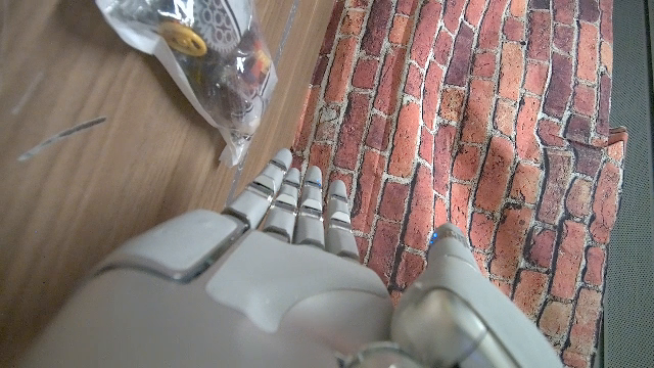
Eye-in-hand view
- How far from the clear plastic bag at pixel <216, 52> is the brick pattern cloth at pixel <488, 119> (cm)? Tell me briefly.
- About 66.1 centimeters, straight-line.
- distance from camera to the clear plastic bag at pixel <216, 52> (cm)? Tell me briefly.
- The camera is 14.3 centimeters from the clear plastic bag at pixel <216, 52>.
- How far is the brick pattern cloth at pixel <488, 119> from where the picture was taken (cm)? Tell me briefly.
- I'd estimate 58.7 centimeters.
